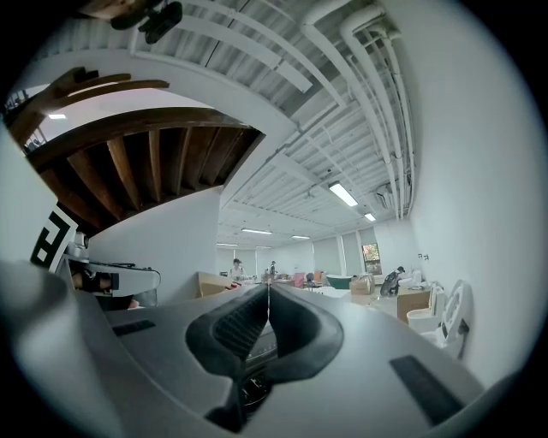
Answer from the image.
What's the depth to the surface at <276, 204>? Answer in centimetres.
318.4
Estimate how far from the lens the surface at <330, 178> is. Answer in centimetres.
191.5
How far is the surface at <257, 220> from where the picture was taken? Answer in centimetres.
405.2
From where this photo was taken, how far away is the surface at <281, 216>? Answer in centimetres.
380.0
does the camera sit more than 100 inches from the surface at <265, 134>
no
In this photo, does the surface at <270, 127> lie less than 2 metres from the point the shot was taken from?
yes
